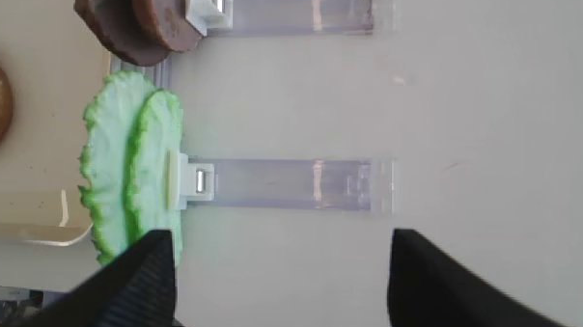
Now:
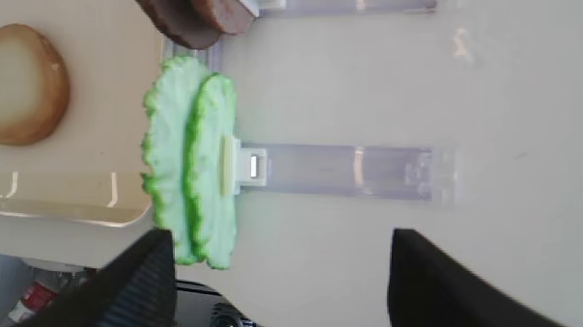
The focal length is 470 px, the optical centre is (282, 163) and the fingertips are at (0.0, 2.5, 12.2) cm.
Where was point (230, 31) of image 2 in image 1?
[176, 48]
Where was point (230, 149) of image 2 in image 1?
[175, 163]
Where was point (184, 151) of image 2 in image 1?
[125, 164]
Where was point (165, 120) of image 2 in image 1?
[106, 133]
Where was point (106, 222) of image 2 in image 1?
[53, 241]
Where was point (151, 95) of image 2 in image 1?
[91, 108]
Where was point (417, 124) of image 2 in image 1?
[357, 138]
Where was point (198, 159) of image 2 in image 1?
[140, 172]
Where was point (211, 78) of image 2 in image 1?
[156, 93]
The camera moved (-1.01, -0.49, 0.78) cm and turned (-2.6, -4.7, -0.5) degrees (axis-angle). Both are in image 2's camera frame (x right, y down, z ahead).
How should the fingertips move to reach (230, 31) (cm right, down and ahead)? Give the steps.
In image 1: (176, 48)
Lens distortion: small
Corrected for the turn = (176, 48) rotated by (2.6, 4.7, 0.5) degrees = (216, 26)
Shift in x = 216 − 230 = -14 px
Pixels from centre = 216 − 282 = -66 px
Depth = (focal length × move right − pixels from centre × move ahead) / shift = (470 × (-1.01) − (-66) × 0.78) / (-14) = (-474.7 − (-51.48)) / (-14) = -423.22 / (-14) = 30.2 cm
Right of the camera = (x − centre x) × depth / focal length = (230 − 282) × 30.2 / 470 = -3.3 cm
Down from the camera = (y − centre y) × depth / focal length = (31 − 163) × 30.2 / 470 = -8.5 cm
Offset = (right, down, depth) − fingertips = (-3.3, -8.5, 30.2) − (0.0, 2.5, 12.2) = (-3.3, -11.0, 18.0) cm
Between the fingers? no
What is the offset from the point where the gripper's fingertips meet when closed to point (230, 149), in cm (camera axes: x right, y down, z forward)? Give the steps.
In image 1: (175, 163)
Lens distortion: small
Corrected for the turn = (175, 163) rotated by (2.6, 4.7, 0.5) degrees = (215, 141)
Shift in x = 215 − 230 = -15 px
Pixels from centre = 215 − 282 = -67 px
Depth = (focal length × move right − pixels from centre × move ahead) / shift = (470 × (-1.01) − (-67) × 0.78) / (-15) = (-474.7 − (-52.26)) / (-15) = -422.44 / (-15) = 28.2 cm
Right of the camera = (x − centre x) × depth / focal length = (230 − 282) × 28.2 / 470 = -3.1 cm
Down from the camera = (y − centre y) × depth / focal length = (149 − 163) × 28.2 / 470 = -0.8 cm
Offset = (right, down, depth) − fingertips = (-3.1, -0.8, 28.2) − (0.0, 2.5, 12.2) = (-3.1, -3.3, 16.0) cm
Between the fingers? no
